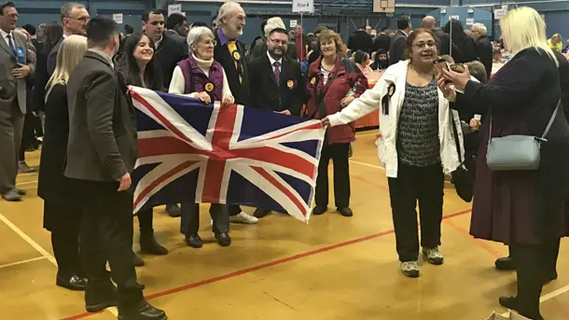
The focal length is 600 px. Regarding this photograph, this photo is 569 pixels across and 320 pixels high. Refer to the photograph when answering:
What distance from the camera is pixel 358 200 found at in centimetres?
577

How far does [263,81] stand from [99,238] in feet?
7.20

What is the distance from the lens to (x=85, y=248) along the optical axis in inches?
125

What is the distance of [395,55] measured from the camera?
7.66 m

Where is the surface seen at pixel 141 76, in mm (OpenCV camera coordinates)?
(-936, -543, 3893)

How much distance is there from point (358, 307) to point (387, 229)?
151cm

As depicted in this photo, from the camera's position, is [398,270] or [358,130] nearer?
[398,270]

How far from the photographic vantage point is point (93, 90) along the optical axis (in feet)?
9.26

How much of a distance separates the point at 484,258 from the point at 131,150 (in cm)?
258

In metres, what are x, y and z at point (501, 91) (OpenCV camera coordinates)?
(1.03, -0.32, 2.85)

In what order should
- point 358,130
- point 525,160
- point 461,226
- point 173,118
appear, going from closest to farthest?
point 525,160, point 173,118, point 461,226, point 358,130

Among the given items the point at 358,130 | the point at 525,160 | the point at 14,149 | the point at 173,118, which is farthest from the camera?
the point at 358,130

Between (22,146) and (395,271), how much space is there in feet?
17.4

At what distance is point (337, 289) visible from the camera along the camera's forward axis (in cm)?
369

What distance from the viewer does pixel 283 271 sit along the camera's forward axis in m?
3.98

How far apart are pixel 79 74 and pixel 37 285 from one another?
1593 millimetres

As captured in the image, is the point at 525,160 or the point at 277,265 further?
the point at 277,265

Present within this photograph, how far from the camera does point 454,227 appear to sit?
16.1 ft

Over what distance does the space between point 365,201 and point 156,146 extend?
2453 millimetres

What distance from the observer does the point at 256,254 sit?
431 cm

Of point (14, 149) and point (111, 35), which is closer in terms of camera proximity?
point (111, 35)

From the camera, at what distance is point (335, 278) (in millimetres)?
3865

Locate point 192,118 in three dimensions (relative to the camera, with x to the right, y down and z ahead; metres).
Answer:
(-0.62, -0.28, 4.03)
